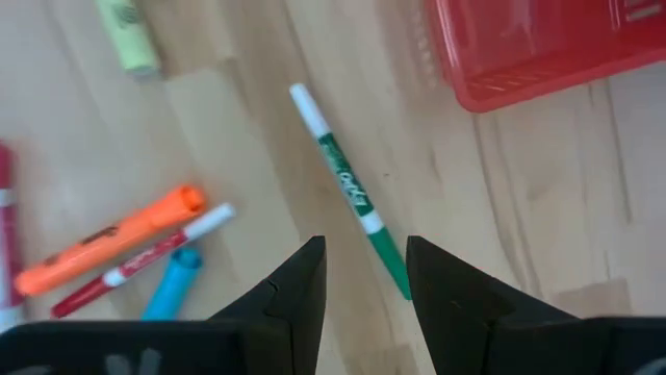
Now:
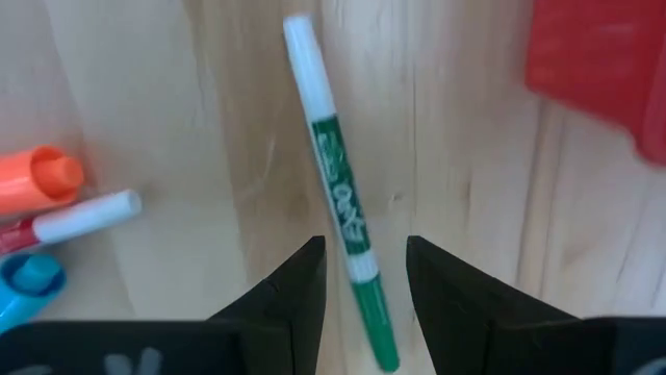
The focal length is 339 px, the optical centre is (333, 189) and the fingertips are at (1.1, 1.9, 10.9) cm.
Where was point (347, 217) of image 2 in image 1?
[353, 192]
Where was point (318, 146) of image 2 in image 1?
[323, 152]
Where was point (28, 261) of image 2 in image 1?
[184, 251]
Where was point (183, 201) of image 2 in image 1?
[257, 203]
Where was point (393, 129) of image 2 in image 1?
[370, 132]
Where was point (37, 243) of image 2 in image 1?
[187, 239]
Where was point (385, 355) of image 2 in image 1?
[404, 283]
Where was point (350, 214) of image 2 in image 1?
[354, 189]
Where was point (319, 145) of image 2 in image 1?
[324, 151]
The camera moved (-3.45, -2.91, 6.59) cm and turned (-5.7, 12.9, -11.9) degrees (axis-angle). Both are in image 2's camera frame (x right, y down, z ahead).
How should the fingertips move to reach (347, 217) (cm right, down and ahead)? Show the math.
Same point in image 1: (353, 192)
Lens distortion: small
With the camera's turn undone = (353, 192) rotated by (5.7, -12.9, 11.9) degrees = (279, 154)
Disparity in x = 279 - 347 = -68 px
Pixels from centre = 279 - 333 = -54 px
Depth = (focal length × move right - pixels from centre × move ahead) / disparity = (339 × (-3.45) - (-54) × 6.59) / (-68) = (-1169.55 - (-355.86)) / (-68) = -813.69 / (-68) = 12.0 cm
Right of the camera = (x - centre x) × depth / focal length = (347 - 333) × 12.0 / 339 = 0.5 cm
Down from the camera = (y - centre y) × depth / focal length = (217 - 189) × 12.0 / 339 = 1.0 cm
Offset = (right, down, depth) - fingertips = (0.5, 1.0, 12.0) - (1.1, 1.9, 10.9) = (-0.6, -0.9, 1.1) cm
Would the fingertips close on that exact spot? maybe
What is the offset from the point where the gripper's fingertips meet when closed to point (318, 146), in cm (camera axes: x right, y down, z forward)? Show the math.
Same point in image 1: (323, 152)
Lens distortion: small
With the camera's turn undone = (323, 152) rotated by (5.7, -12.9, 11.9) degrees = (256, 106)
Disparity in x = 256 - 318 = -62 px
Pixels from centre = 256 - 333 = -77 px
Depth = (focal length × move right - pixels from centre × move ahead) / disparity = (339 × (-3.45) - (-77) × 6.59) / (-62) = (-1169.55 - (-507.43)) / (-62) = -662.12 / (-62) = 10.7 cm
Right of the camera = (x - centre x) × depth / focal length = (318 - 333) × 10.7 / 339 = -0.5 cm
Down from the camera = (y - centre y) × depth / focal length = (146 - 189) × 10.7 / 339 = -1.4 cm
Offset = (right, down, depth) - fingertips = (-0.5, -1.4, 10.7) - (1.1, 1.9, 10.9) = (-1.6, -3.3, -0.2) cm
Would the fingertips close on that exact spot? no
